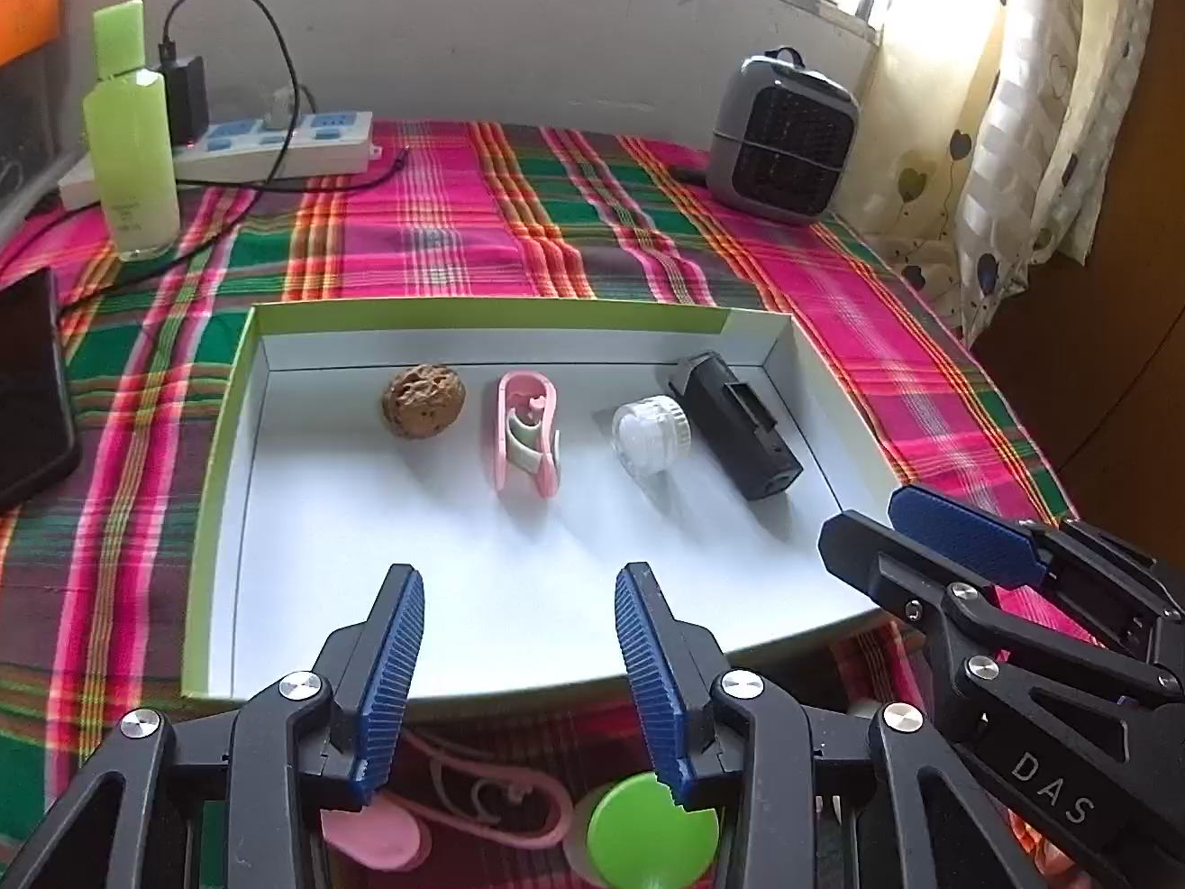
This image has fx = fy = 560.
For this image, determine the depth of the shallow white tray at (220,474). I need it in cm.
~14.9 cm
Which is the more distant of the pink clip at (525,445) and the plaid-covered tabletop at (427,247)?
the plaid-covered tabletop
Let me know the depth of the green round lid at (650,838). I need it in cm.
~10.2 cm
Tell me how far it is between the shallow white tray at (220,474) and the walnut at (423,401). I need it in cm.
~7.1 cm
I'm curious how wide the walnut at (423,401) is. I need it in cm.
~3.0 cm
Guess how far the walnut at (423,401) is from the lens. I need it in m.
~0.185 m
